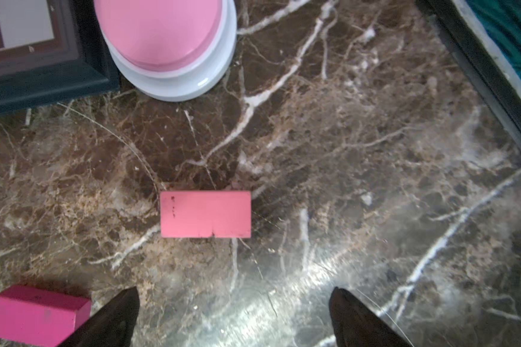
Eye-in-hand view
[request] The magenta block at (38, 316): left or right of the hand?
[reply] left
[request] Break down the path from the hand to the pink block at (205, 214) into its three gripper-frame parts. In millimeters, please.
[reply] left 19, up 11 and forward 48
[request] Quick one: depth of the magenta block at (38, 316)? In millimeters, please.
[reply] 140
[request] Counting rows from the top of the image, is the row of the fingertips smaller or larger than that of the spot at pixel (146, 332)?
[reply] Smaller
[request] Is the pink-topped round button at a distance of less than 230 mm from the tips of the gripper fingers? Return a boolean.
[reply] True
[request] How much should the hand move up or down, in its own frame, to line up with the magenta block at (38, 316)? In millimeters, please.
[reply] down 52
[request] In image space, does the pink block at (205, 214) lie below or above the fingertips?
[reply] Above
